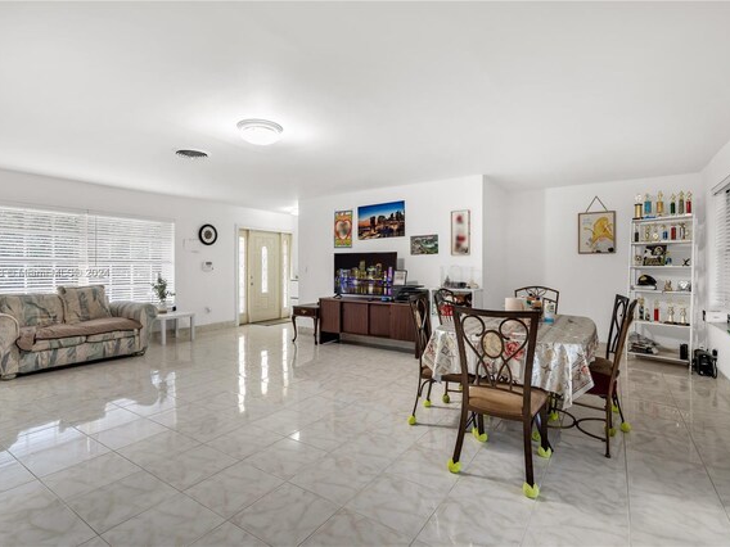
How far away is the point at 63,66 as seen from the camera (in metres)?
2.34

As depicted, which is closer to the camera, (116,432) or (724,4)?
(724,4)

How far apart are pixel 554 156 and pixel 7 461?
5346 millimetres

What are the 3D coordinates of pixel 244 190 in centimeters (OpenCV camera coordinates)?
(-195, -134, 617)

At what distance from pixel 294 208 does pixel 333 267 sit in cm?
216

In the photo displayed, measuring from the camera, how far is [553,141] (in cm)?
384

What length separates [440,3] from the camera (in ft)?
6.02

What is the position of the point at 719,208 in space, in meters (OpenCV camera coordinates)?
(4.02, -0.74, 4.48)

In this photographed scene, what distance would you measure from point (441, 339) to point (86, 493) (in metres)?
2.21

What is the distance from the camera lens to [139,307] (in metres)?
5.16

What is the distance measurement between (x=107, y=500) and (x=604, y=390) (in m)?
3.00

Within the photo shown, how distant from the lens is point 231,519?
1816 millimetres

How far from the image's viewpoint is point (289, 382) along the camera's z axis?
3.98 m

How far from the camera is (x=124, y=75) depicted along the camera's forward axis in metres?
2.46

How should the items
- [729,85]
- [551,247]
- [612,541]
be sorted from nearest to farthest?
[612,541]
[729,85]
[551,247]

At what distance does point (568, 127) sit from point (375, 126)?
1.71 metres

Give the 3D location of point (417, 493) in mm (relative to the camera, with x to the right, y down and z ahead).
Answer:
(271, 1160, 2037)

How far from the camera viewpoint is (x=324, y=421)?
296cm

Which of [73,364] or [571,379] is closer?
[571,379]

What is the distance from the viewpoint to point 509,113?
3133mm

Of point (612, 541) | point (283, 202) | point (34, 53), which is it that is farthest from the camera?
point (283, 202)

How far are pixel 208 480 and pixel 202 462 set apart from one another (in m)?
0.23
